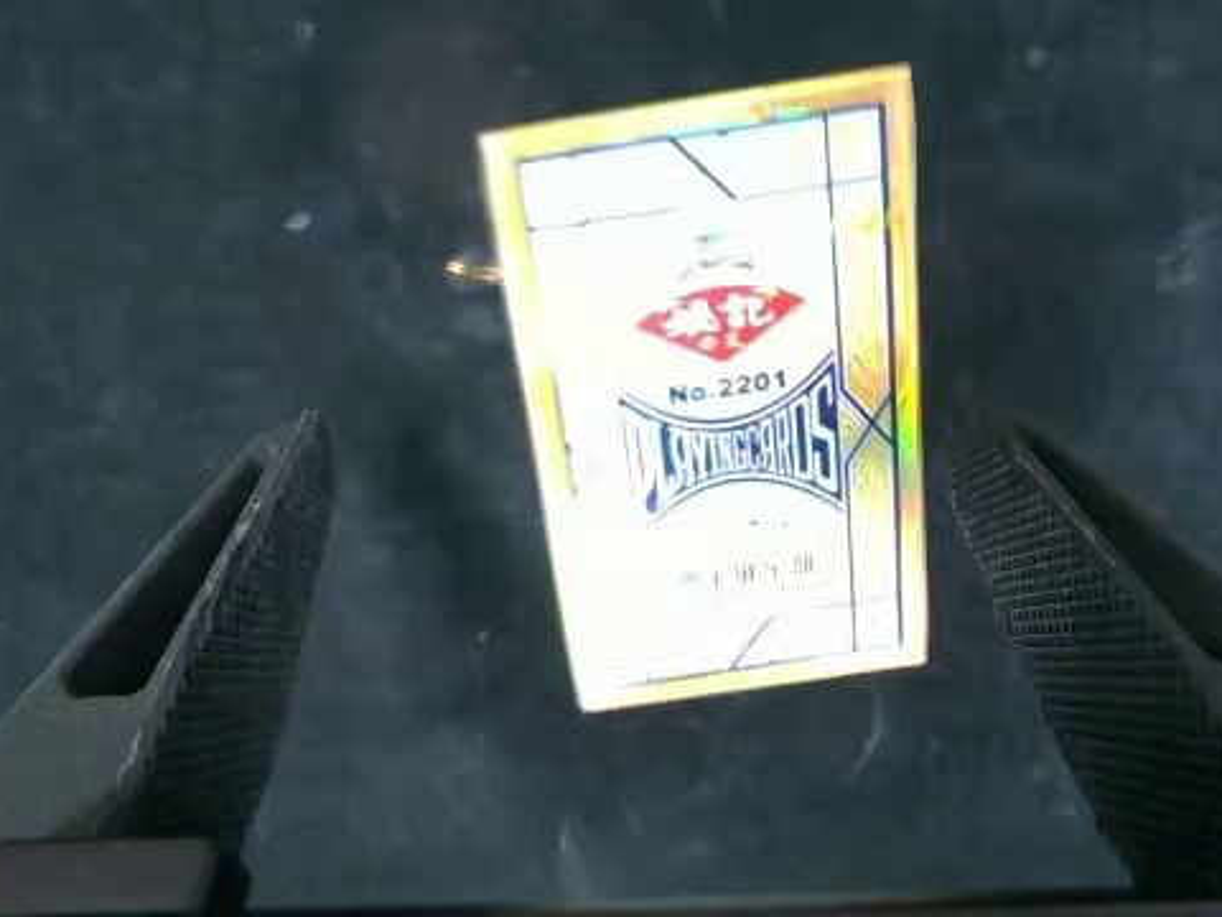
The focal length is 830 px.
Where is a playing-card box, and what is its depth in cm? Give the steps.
Pixel: (719, 383)
Edge pixels: (692, 97), (785, 683)
Size in pixels = sqrt((785 - 692)^2 + (683 - 97)^2) = 593 px
Physical size ≈ 9.6 cm
Depth = focal length * physical size / size in pixels = 830 * 9.6 / 593 = 13.4 cm
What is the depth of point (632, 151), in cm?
11.5
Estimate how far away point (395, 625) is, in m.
0.158
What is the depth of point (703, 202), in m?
0.118
